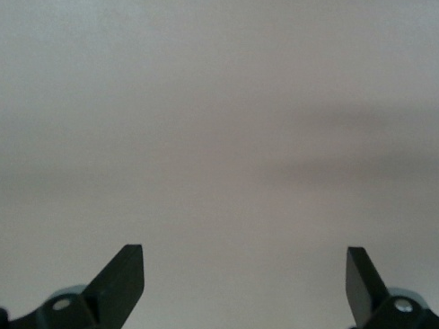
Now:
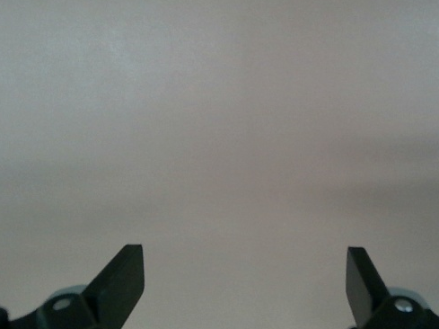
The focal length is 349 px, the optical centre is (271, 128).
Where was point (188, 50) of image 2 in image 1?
[213, 21]
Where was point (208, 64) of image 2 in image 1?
[234, 37]
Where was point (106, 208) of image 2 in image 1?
[117, 182]
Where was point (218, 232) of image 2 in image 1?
[232, 208]
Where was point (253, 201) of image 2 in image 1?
[270, 179]
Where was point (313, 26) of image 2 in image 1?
[344, 6]
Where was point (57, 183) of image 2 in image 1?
[63, 154]
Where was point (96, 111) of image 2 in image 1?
[110, 80]
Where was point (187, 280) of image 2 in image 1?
[198, 253]
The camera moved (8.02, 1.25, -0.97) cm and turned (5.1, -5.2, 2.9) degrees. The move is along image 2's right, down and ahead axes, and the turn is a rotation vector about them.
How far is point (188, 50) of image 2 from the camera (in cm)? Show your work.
Same point in image 1: (213, 21)
Lens distortion: small
Without the rotation = (213, 21) rotated by (-5.1, 5.2, -2.9) degrees = (242, 57)
Shift in x = 242 - 188 = 54 px
Pixels from centre = 242 - 271 = -29 px
Depth = (focal length × move right - pixels from centre × move ahead) / shift = (349 × 8.02 - (-29) × (-0.97)) / 54 = (2798.98 - 28.13) / 54 = 2770.85 / 54 = 51.3 cm
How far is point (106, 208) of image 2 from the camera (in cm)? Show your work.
Same point in image 1: (117, 182)
Lens distortion: small
Without the rotation = (117, 182) rotated by (-5.1, 5.2, -2.9) degrees = (155, 219)
Shift in x = 155 - 106 = 49 px
Pixels from centre = 155 - 271 = -116 px
Depth = (focal length × move right - pixels from centre × move ahead) / shift = (349 × 8.02 - (-116) × (-0.97)) / 49 = (2798.98 - 112.52) / 49 = 2686.46 / 49 = 54.8 cm
